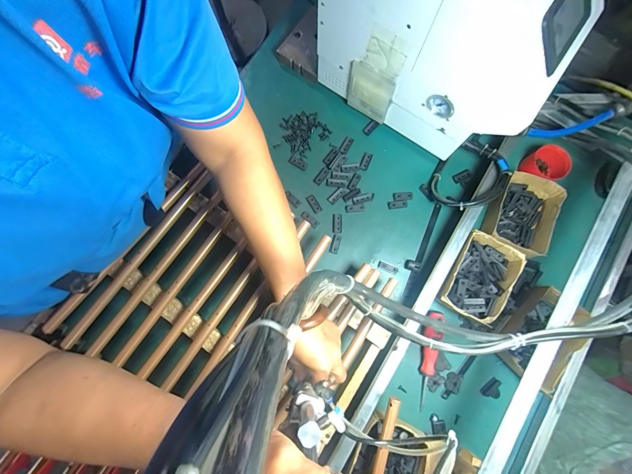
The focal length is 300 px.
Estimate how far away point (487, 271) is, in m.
0.494
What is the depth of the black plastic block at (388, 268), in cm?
54.6
